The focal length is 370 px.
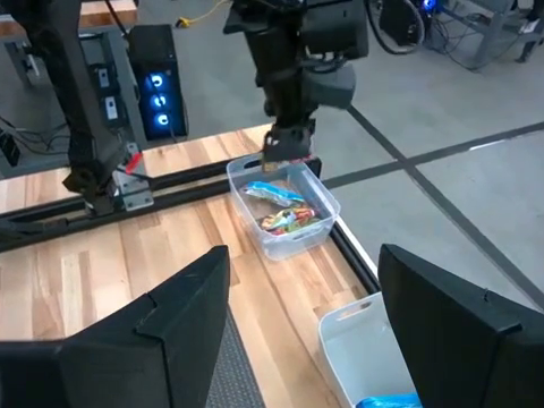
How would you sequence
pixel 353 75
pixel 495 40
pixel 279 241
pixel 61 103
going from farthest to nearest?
pixel 495 40, pixel 279 241, pixel 61 103, pixel 353 75

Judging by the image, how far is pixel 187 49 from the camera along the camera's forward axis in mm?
3056

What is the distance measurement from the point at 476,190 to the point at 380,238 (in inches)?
28.09

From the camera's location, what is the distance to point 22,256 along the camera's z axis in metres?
0.62

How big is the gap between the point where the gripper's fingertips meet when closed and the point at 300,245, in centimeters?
54.2

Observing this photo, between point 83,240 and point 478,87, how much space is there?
10.128ft

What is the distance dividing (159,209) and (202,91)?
6.901ft

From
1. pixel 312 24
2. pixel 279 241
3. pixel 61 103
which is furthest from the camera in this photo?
pixel 279 241

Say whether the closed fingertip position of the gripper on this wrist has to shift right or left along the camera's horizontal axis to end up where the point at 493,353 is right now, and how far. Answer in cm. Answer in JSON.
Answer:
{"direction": "right", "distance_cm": 2.5}

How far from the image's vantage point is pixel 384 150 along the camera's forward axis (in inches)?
88.57

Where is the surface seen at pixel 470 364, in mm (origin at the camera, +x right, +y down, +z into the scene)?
(36, 29, 67)

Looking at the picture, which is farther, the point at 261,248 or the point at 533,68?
the point at 533,68

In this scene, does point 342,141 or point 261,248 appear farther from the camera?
point 342,141

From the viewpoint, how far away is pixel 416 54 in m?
3.18

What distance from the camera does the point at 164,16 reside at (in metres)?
3.48

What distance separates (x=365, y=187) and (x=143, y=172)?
1482 millimetres

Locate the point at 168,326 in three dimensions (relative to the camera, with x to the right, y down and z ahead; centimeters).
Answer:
(-1.7, 2.0, 6.1)

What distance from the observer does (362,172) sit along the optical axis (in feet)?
6.86

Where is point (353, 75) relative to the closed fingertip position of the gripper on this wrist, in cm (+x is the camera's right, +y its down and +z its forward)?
(8.3, -16.9, 32.1)

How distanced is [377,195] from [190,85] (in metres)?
1.57

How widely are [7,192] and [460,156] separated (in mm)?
2282

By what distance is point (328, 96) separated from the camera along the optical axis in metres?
0.43

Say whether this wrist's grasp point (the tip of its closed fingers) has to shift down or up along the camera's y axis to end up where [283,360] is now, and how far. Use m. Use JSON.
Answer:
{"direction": "down", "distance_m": 0.204}

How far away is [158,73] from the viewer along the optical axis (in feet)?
6.15

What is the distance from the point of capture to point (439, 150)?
2.27 metres

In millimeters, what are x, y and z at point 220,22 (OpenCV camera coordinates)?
(-492, -1742, 3504)

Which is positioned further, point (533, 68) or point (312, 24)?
point (533, 68)
